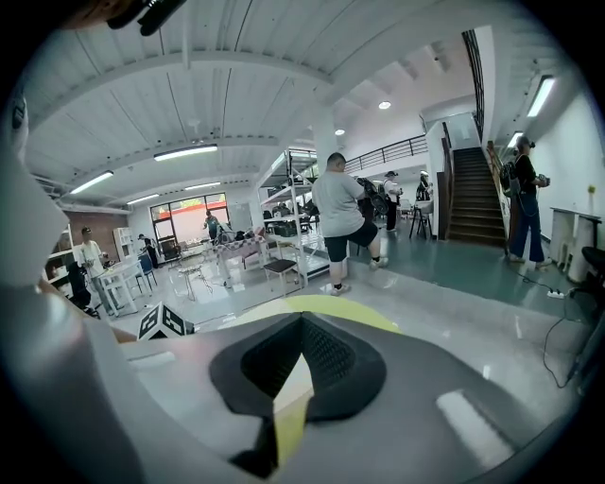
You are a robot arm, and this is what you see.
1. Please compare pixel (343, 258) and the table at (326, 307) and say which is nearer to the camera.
The table at (326, 307)
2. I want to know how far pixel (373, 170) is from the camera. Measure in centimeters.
Approx. 620.1 cm
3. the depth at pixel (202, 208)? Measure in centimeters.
Approx. 449.2 cm
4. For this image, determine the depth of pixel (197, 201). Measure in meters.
Approx. 4.344 m
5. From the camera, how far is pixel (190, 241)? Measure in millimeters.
Approx. 4520 mm
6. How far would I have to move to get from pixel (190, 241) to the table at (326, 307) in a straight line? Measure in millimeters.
Approx. 5884 mm
